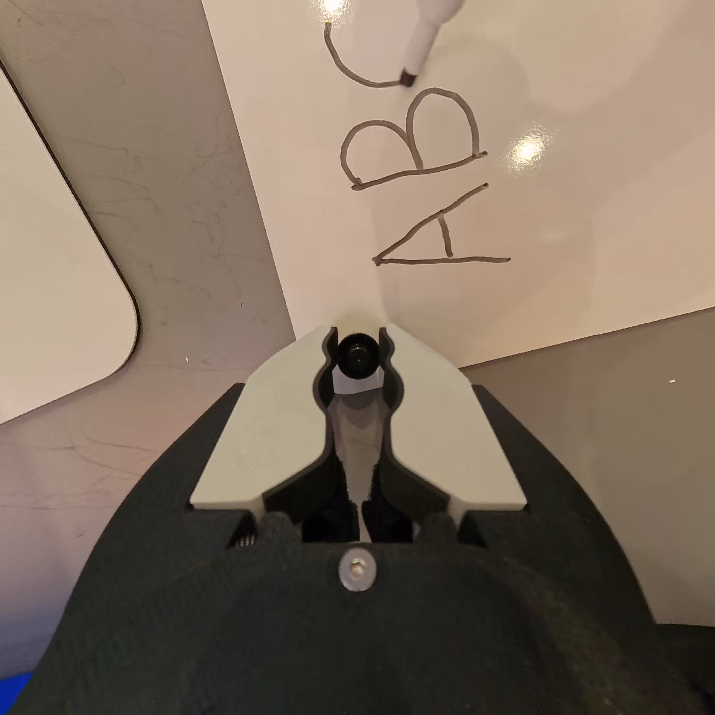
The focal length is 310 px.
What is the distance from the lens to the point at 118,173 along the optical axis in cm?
13.3

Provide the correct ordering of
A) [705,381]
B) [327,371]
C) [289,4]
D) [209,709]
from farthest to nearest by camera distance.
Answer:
[705,381]
[289,4]
[327,371]
[209,709]

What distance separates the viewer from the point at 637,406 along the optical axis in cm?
16.2

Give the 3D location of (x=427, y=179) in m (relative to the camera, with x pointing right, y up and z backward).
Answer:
(0.031, 0.079, -0.138)

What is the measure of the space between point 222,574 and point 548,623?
0.158 feet

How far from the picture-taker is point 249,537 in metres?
0.063

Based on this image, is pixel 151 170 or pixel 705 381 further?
pixel 705 381

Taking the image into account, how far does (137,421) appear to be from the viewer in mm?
153

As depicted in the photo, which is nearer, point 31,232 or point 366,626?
point 366,626

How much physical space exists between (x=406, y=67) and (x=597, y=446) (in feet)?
0.650

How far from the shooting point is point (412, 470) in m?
0.069

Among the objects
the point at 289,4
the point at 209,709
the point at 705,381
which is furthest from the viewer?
the point at 705,381

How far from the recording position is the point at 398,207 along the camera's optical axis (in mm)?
139

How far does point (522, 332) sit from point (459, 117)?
10.0 cm

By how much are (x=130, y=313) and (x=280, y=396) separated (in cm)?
10.1

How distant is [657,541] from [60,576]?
329 mm

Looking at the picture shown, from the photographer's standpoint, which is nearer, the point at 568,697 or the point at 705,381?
the point at 568,697

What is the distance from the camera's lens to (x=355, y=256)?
5.62 inches

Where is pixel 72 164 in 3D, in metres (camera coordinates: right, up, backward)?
(-0.120, 0.081, -0.132)

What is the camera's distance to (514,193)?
0.140 m

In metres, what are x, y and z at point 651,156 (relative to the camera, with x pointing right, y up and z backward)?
(0.132, 0.090, -0.139)

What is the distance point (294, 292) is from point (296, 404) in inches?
2.90

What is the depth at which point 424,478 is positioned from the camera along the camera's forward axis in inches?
2.64
